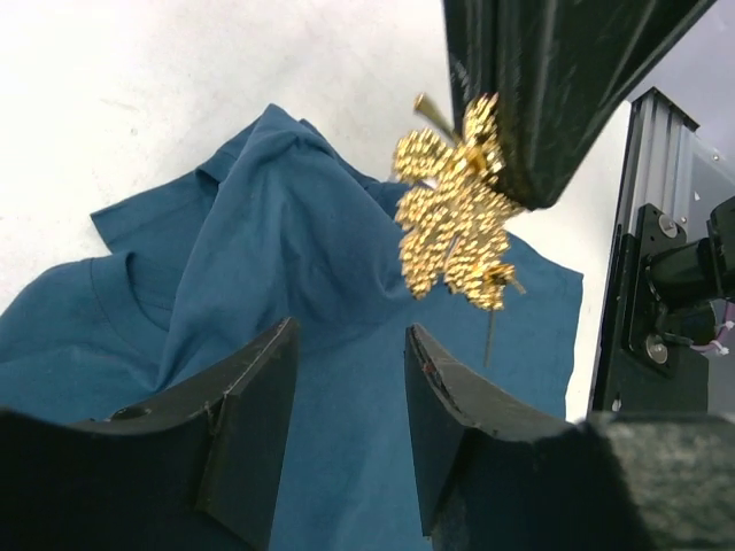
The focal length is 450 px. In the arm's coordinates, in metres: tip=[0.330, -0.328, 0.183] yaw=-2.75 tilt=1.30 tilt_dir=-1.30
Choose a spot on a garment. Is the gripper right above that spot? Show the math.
Garment: pixel (273, 232)
Spot straight below the gripper: (350, 332)
Gap right in the image ≈ -0.014 m
Gap up in the image ≈ 0.075 m
Image right, in the arm's axes = (cos(yaw), sin(yaw)) = (cos(-2.75), sin(-2.75)) = (-0.924, -0.382)
Image up, in the arm's axes = (-sin(yaw), cos(yaw)) = (0.382, -0.924)
Move = gap right · image right + gap up · image up = -0.014 · (-0.924, -0.382) + 0.075 · (0.382, -0.924) = (0.042, -0.064) m
New position = tip + move = (0.330, -0.328) + (0.042, -0.064) = (0.372, -0.392) m
Length of the move = √(0.042² + (-0.064)²) = 0.077 m
Lined up (within 0.02 m)? 0.077 ≥ 0.02, so no
